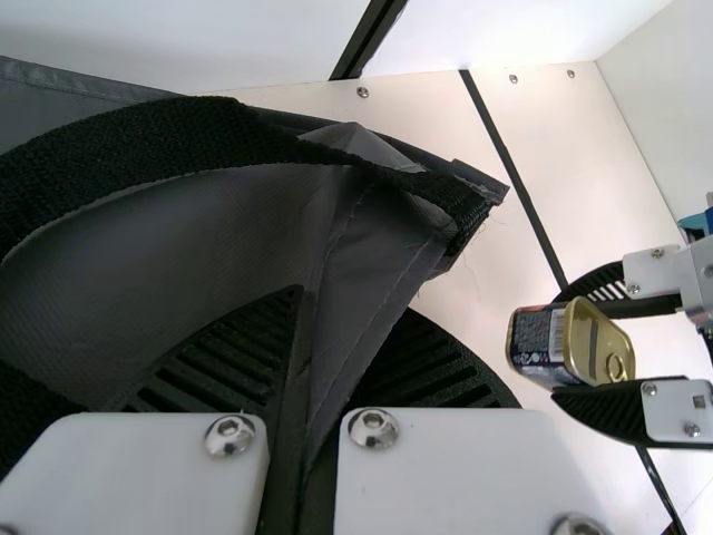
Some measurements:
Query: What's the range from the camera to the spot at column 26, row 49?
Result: Roughly 29.7cm from the viewpoint.
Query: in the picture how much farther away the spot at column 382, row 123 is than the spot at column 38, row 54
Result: Depth difference is 18.6cm.
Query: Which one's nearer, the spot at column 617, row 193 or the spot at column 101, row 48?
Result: It's the spot at column 101, row 48.
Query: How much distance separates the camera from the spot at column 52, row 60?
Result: Estimated at 31.3cm.
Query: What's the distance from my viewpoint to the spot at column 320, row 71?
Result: The spot at column 320, row 71 sits about 45.6cm away.
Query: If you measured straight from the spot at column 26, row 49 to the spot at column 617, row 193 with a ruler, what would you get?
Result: roughly 70.4cm
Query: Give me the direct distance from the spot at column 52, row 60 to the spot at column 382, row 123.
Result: 30.6cm
